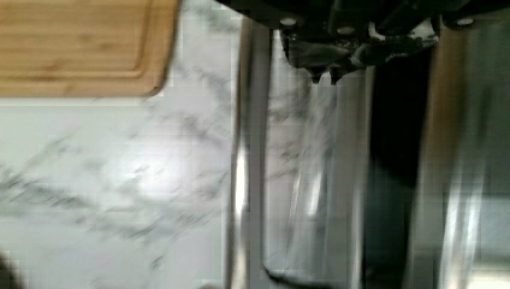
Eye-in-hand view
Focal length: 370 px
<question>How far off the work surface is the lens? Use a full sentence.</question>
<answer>The camera is 37.0 centimetres above the work surface.</answer>
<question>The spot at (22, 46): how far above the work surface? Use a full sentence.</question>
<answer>Measured up from the work surface, the spot at (22, 46) is at 1.9 centimetres.</answer>
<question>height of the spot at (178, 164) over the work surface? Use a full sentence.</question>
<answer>Relative to the work surface, the height of the spot at (178, 164) is 0.0 centimetres.</answer>
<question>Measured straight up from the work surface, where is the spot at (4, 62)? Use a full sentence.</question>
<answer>Relative to the work surface, the height of the spot at (4, 62) is 1.8 centimetres.</answer>
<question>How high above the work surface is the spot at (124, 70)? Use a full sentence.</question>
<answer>Relative to the work surface, the height of the spot at (124, 70) is 1.9 centimetres.</answer>
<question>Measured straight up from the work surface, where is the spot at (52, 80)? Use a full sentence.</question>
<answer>Measured up from the work surface, the spot at (52, 80) is at 1.9 centimetres.</answer>
